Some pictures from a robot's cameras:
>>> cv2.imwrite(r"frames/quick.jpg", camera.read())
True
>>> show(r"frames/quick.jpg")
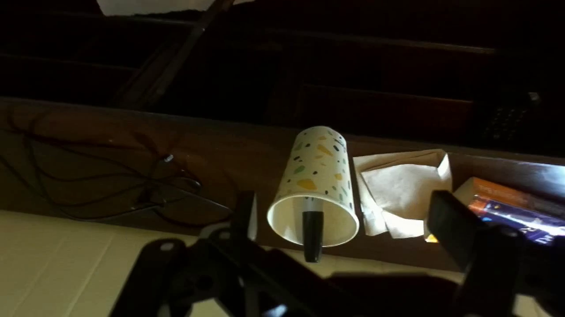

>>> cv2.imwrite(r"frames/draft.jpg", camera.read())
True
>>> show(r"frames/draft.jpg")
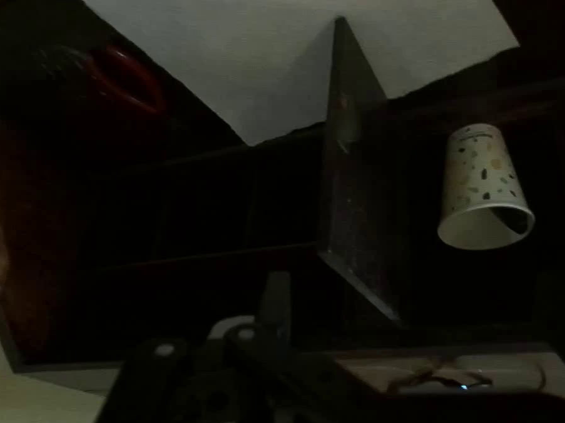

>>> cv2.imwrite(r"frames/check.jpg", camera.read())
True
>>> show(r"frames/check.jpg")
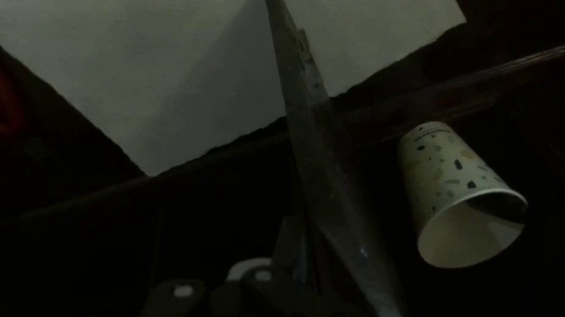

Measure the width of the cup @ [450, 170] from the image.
8 cm
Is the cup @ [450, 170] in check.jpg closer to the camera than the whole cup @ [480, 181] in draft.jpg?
yes
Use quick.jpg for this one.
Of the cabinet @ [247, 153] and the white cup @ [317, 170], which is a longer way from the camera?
the cabinet
